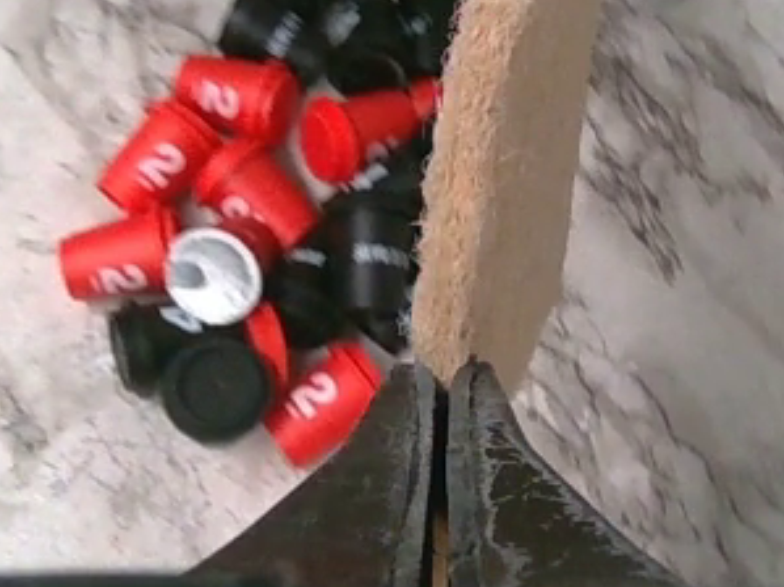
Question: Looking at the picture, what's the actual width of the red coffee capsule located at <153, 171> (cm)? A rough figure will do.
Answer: around 3 centimetres

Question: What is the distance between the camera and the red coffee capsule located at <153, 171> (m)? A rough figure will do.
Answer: around 0.39 metres

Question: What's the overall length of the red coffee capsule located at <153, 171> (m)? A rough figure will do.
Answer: around 0.04 metres

